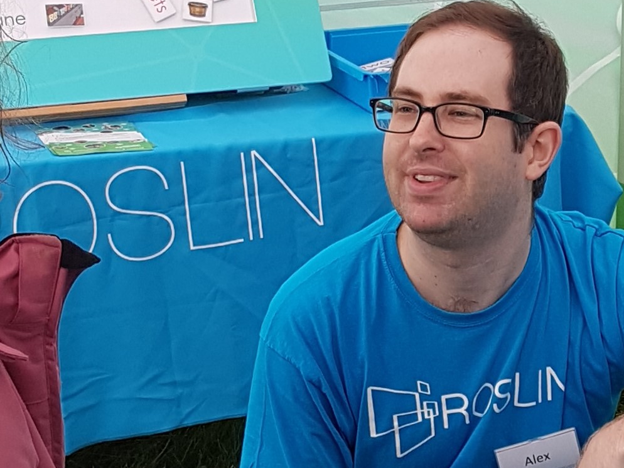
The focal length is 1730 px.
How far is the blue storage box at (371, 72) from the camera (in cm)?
410.5
